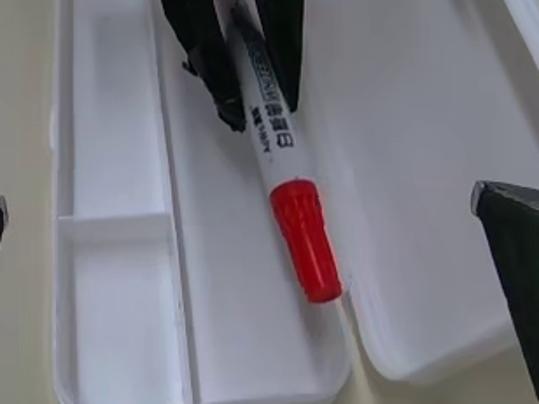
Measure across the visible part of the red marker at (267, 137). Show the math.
Real span ≈ 1.3 cm
Edges: (252, 142), (292, 130)
Span in pixels = √((292 − 252)² + (142 − 130)²) = 42 px
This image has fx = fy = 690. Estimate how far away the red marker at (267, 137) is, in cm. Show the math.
Distance = focal length × real span ÷ span in pixels = 690 × 1.3 ÷ 42 = 21.4 cm
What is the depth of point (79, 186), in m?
0.237
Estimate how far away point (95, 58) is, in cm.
26.8
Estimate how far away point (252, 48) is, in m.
0.219
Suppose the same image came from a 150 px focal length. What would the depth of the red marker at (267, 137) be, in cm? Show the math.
Distance = focal length × real span ÷ span in pixels = 150 × 1.3 ÷ 42 = 4.6 cm
